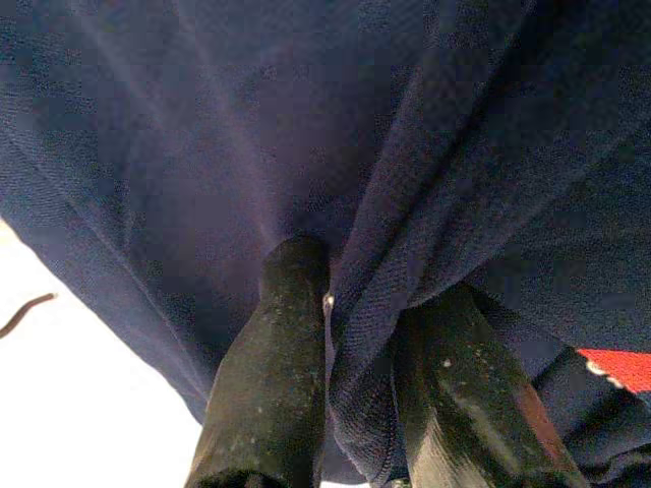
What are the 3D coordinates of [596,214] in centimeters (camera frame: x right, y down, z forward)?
(4.5, -0.5, 6.7)

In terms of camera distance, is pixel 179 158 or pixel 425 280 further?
pixel 179 158

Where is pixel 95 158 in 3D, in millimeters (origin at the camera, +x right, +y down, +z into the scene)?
(-59, -23, 104)

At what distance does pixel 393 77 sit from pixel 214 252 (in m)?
0.070

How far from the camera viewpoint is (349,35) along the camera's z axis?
6.8 cm

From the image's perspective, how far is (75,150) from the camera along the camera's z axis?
102mm

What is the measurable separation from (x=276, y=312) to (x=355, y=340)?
0.046ft

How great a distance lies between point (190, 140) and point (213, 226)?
0.025 m

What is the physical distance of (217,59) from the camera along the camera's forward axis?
0.256ft

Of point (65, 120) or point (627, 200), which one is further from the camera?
point (65, 120)

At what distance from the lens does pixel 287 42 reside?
71 mm

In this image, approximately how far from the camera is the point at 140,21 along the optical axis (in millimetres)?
79

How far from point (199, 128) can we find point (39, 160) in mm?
45

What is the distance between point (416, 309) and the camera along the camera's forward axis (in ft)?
0.216

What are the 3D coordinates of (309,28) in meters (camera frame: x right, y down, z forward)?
(-0.003, -0.037, 0.068)

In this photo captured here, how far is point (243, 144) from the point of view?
0.090m

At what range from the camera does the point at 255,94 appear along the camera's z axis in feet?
0.263

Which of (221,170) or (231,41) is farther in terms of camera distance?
(221,170)

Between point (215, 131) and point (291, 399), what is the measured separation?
0.061 metres

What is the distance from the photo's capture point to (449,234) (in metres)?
0.059

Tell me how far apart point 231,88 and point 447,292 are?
0.186 feet
